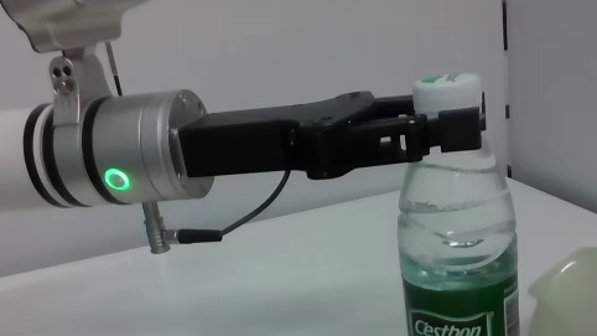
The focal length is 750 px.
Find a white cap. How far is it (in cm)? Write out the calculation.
Location: (446, 89)
Endpoints: (414, 100), (481, 88)
Size in pixels = √((481 - 414)² + (100 - 88)²) = 68 px
True size ≈ 3.0 cm
Distance = focal length · true size / size in pixels = 750 · 3.0 / 68 = 33.1 cm
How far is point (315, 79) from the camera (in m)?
0.765
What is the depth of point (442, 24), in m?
0.780
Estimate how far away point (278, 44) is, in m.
0.741
